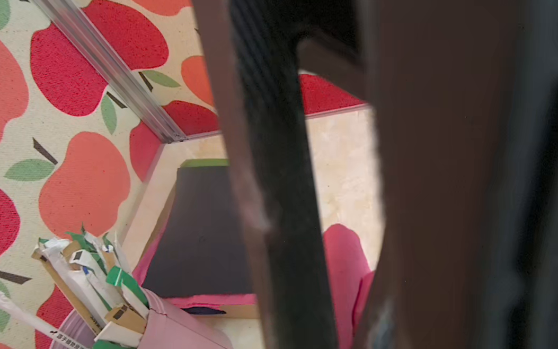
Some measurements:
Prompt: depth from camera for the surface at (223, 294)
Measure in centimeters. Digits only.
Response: 46.8

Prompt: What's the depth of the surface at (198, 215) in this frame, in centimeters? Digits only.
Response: 56.3

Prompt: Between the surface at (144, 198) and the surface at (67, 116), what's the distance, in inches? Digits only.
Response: 6.7

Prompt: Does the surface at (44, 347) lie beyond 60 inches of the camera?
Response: No.

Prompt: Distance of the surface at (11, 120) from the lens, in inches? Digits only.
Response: 24.2

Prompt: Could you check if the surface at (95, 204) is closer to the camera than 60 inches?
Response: Yes.

